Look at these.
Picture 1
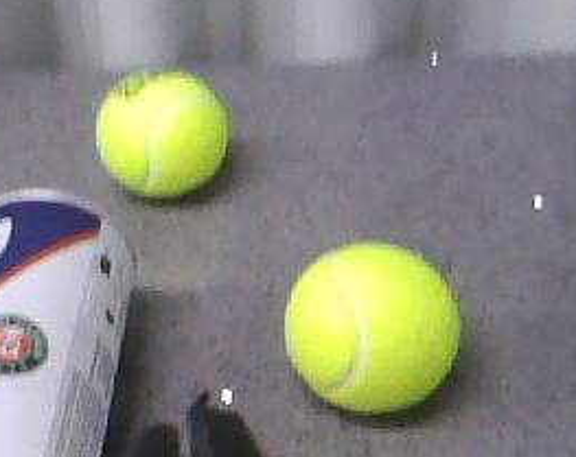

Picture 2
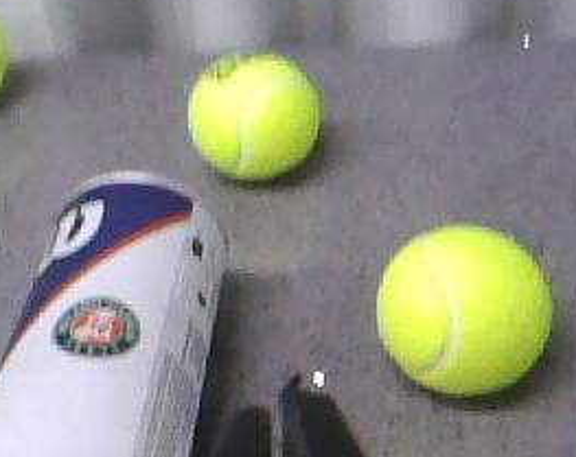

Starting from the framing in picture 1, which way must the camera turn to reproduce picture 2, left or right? Left
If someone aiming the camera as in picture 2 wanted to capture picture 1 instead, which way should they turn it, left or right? Right
